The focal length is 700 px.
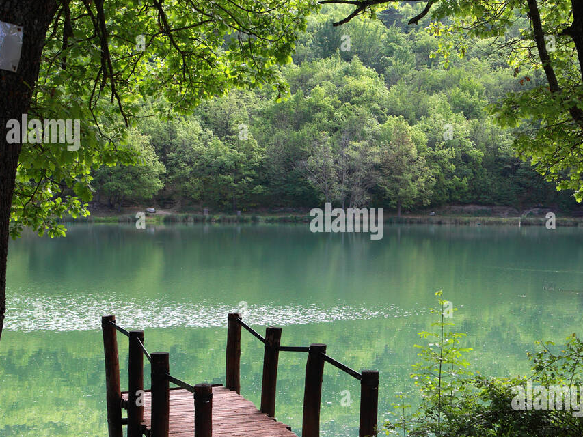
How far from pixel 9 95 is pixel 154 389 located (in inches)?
148

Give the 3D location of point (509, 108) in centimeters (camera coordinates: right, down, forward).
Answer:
(235, -118, 742)

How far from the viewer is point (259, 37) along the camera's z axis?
332 inches

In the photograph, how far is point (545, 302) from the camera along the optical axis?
69.7ft

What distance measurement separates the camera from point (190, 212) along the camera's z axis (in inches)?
2588

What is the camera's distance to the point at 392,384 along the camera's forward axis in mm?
12529

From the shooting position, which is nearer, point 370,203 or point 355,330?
point 355,330

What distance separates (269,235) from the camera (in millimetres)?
50314

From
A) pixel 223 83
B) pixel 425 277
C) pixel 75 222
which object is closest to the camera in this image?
pixel 223 83

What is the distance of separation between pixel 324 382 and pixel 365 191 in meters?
50.5

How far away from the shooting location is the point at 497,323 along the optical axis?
1810cm

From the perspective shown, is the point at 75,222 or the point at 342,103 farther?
the point at 342,103

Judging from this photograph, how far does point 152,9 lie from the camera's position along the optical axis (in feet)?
28.9

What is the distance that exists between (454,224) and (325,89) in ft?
65.6

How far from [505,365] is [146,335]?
8503 mm

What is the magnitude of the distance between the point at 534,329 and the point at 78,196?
13421 millimetres

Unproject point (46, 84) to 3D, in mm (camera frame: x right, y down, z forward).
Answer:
(-2012, -1100, 5983)

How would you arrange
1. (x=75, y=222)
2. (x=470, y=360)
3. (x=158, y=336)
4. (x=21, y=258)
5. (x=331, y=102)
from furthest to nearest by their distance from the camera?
1. (x=331, y=102)
2. (x=75, y=222)
3. (x=21, y=258)
4. (x=158, y=336)
5. (x=470, y=360)

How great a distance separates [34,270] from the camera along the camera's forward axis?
29.0 m

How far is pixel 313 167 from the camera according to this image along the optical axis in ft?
205

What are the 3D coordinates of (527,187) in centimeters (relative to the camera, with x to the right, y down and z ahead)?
(2331, -309, 6736)

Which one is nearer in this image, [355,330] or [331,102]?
[355,330]

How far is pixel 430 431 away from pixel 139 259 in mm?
27804
